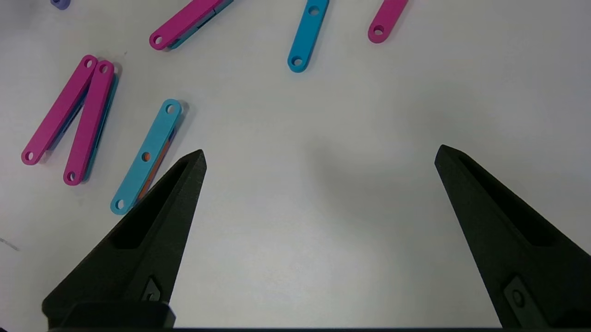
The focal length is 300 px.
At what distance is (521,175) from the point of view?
231 millimetres

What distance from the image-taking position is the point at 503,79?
243 millimetres

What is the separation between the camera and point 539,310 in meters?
0.069

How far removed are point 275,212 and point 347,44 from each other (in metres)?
0.163

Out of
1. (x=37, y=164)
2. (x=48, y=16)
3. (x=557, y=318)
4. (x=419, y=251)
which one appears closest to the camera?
(x=557, y=318)

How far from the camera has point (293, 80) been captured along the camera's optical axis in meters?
0.275

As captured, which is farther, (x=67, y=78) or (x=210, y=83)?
(x=67, y=78)

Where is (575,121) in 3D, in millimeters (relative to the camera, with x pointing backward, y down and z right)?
(-230, -38, 215)

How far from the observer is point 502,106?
24.1cm

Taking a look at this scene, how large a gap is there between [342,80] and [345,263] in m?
0.158

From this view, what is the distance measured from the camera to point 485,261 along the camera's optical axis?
9.1cm

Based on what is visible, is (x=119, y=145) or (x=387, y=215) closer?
(x=387, y=215)

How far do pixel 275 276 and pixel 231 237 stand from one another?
0.170ft

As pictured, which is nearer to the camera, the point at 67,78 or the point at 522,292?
the point at 522,292

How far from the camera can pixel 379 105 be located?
258 mm

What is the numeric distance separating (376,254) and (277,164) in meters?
0.112

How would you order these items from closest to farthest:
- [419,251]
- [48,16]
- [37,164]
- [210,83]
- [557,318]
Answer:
[557,318] → [419,251] → [210,83] → [37,164] → [48,16]

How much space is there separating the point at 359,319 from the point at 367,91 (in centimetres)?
18.9

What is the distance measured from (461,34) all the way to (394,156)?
120mm

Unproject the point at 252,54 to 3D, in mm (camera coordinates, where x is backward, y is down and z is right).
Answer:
(-286, -110, -43)

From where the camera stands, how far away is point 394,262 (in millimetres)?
238

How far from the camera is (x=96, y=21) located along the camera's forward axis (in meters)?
0.324

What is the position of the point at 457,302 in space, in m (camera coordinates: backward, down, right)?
(-0.226, 0.100, 0.121)
